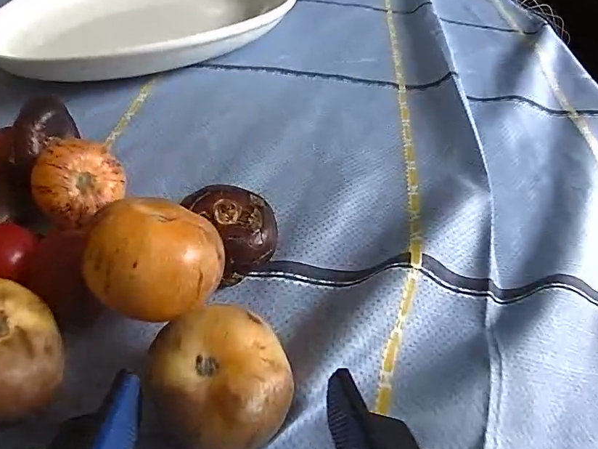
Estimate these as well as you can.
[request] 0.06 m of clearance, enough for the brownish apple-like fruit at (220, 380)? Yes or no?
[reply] Yes.
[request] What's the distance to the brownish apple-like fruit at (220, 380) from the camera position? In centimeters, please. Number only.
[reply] 11.5
